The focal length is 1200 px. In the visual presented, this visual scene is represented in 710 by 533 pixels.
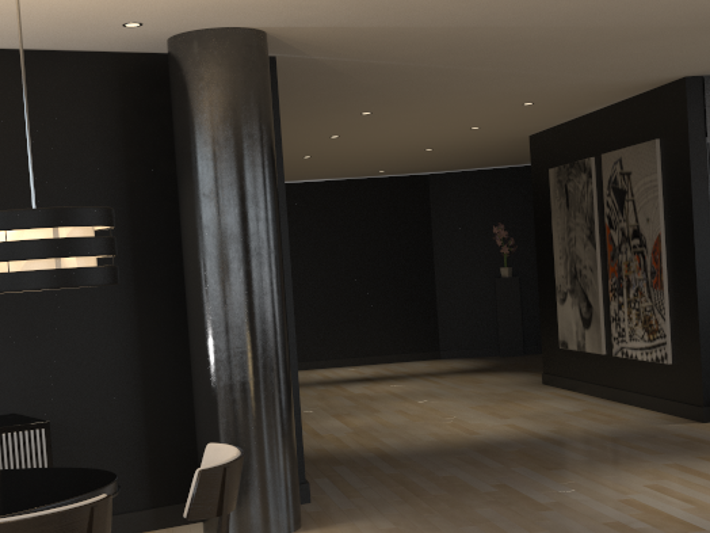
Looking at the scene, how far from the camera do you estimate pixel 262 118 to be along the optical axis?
648 centimetres

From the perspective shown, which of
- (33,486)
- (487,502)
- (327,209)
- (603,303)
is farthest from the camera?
(327,209)

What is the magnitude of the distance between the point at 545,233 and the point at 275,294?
7028mm

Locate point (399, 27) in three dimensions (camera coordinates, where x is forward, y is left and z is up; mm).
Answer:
(6802, -239, 1327)

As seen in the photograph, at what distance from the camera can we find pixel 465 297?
17.7 meters

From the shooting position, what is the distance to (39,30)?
6.05 metres

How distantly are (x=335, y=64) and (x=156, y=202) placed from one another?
1.68m

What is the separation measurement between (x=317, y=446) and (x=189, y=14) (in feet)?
15.1

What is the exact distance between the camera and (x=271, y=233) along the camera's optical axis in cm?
649

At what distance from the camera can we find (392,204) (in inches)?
696

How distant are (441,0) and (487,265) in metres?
11.7

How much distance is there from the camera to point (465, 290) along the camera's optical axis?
17.7 m

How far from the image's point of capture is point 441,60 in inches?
315

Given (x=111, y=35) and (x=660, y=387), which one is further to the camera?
(x=660, y=387)

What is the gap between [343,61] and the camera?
7.73 metres

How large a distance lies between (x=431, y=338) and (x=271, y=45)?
11.1 meters

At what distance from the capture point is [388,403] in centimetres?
1245

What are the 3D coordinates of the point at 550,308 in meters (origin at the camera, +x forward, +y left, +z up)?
(13.02, -2.08, -0.46)

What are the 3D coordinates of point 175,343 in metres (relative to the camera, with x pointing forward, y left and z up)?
(6.87, 1.04, -0.45)

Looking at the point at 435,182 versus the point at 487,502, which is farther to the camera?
the point at 435,182

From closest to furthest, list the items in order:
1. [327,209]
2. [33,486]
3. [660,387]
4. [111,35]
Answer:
1. [33,486]
2. [111,35]
3. [660,387]
4. [327,209]

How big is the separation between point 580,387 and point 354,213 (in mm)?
6125

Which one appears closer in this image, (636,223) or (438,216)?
(636,223)
